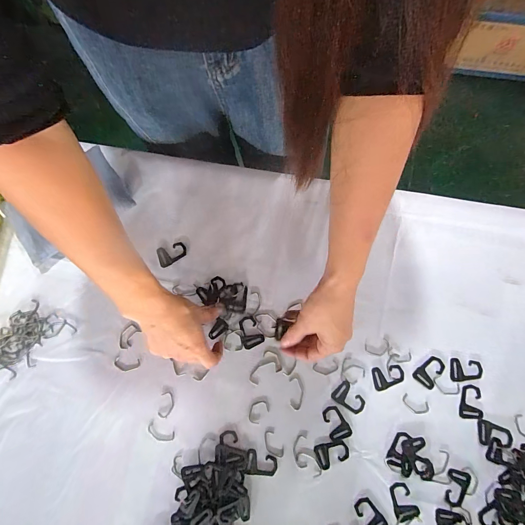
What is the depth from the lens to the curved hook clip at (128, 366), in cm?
43.3
